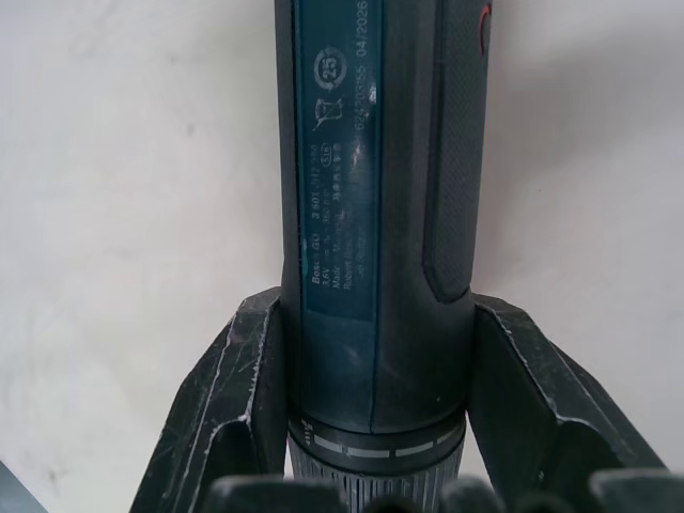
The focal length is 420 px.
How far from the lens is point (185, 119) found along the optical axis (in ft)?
0.359

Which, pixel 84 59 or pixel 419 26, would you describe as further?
pixel 84 59

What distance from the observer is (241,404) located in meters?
0.061

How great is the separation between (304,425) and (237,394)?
0.025 m

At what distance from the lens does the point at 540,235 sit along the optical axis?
9.4cm

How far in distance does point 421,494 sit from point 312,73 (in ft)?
0.258

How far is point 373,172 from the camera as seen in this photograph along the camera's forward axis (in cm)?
6.3

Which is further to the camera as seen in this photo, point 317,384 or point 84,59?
point 84,59

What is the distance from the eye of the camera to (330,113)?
0.064m

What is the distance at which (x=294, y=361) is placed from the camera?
80 mm

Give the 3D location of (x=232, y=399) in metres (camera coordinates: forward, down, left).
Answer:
(0.062, 0.021, 0.016)

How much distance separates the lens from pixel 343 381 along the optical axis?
7.6 cm

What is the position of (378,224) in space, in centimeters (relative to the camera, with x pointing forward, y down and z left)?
(6.6, -0.5, -0.6)

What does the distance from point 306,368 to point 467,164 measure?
0.153 feet

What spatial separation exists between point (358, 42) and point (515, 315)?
0.175ft

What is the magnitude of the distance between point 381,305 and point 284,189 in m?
0.026

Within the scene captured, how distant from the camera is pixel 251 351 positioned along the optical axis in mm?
69

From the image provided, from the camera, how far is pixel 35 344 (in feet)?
0.527

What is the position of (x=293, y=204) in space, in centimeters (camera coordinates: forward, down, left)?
(7.1, -0.9, 0.9)
